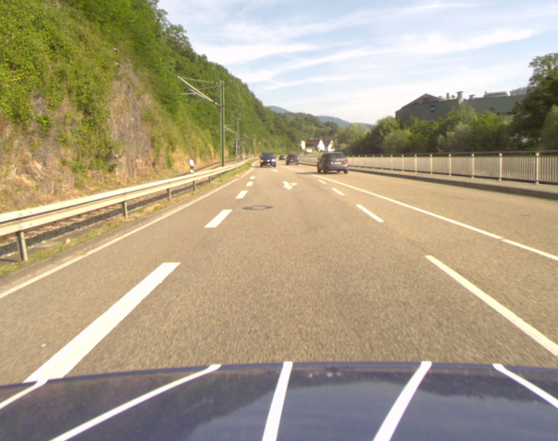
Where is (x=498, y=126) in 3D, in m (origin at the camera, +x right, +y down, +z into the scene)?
(30.46, -13.09, 54.74)

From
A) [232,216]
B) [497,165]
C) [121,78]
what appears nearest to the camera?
[232,216]

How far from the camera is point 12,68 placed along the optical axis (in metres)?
17.0

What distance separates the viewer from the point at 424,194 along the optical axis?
15369 mm

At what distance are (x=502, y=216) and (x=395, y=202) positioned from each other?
3793 millimetres

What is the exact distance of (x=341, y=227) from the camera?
9.30 meters

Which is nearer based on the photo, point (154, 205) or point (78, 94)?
point (154, 205)

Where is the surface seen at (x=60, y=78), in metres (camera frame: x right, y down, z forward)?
(-11.24, -7.34, 20.45)

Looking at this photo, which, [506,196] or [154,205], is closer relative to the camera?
[506,196]

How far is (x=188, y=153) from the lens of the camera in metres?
58.0

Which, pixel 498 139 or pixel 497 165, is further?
pixel 498 139

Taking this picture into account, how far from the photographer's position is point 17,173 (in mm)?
16535

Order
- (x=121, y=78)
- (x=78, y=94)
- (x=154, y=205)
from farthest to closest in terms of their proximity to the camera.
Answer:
(x=121, y=78) > (x=78, y=94) > (x=154, y=205)

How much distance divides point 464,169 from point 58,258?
17839mm

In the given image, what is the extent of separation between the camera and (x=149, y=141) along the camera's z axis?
1373 inches

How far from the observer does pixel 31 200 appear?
626 inches

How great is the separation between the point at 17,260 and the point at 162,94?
45337 mm

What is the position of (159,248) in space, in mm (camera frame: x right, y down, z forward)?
(-2229, 469, 7868)

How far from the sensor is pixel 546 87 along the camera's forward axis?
47848 mm

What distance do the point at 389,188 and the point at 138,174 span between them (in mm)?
20872

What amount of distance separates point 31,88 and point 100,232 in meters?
11.8

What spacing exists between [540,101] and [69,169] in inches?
2101

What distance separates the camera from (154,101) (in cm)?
4024
